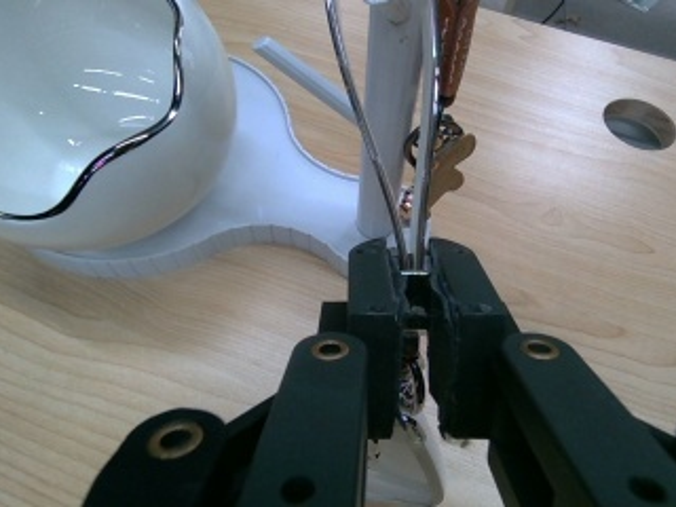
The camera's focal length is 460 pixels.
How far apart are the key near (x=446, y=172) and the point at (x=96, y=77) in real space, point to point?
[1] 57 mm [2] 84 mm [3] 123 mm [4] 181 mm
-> 4
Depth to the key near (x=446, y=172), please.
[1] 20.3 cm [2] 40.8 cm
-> 1
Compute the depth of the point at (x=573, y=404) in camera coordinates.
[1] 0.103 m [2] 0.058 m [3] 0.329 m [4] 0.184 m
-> 2
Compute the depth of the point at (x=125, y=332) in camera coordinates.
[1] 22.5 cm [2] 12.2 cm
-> 1
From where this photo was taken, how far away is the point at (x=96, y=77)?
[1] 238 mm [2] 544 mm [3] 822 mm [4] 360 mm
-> 1
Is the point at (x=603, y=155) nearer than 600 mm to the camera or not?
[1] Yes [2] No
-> 1
